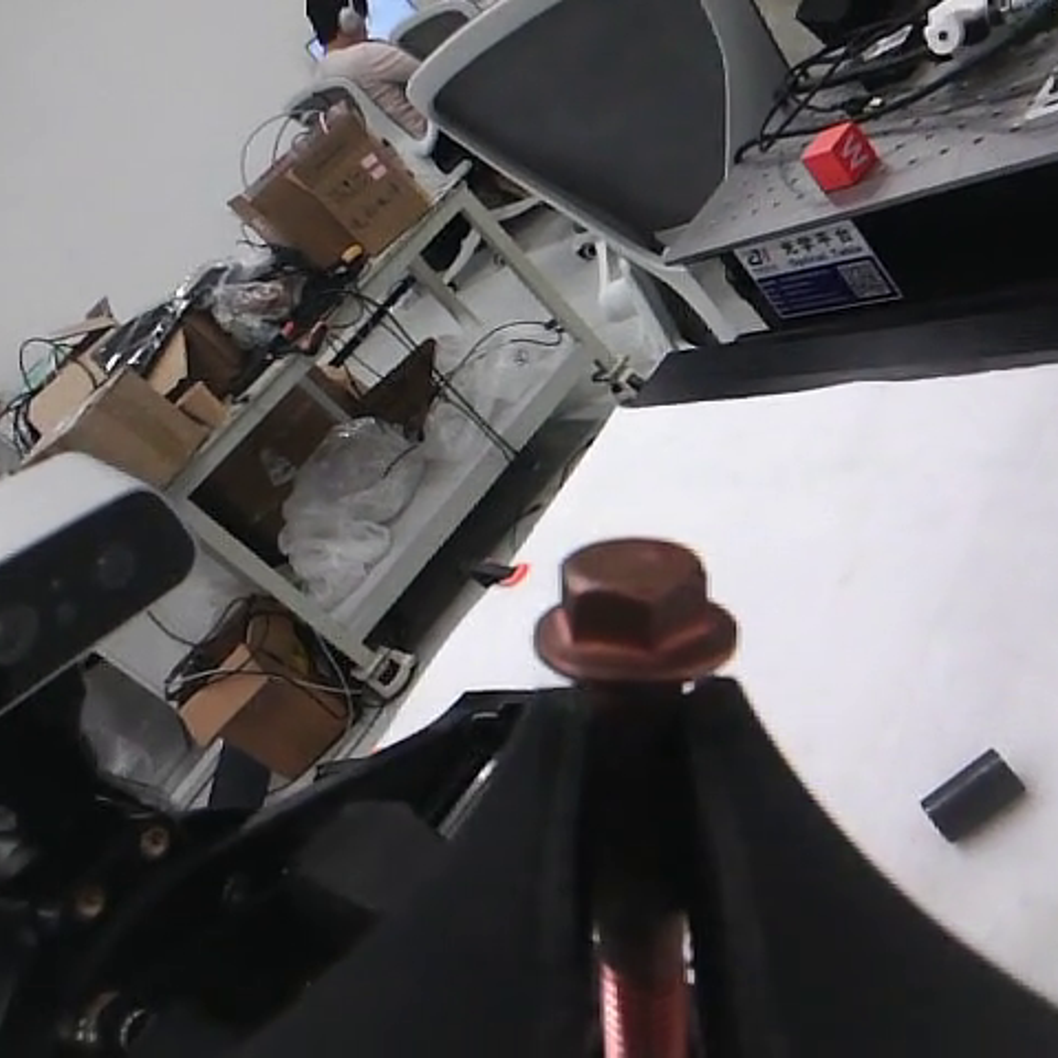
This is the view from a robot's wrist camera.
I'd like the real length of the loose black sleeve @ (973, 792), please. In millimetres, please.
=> Around 35 millimetres long.
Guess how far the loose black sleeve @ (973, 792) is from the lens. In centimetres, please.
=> 39.3 centimetres, roughly.
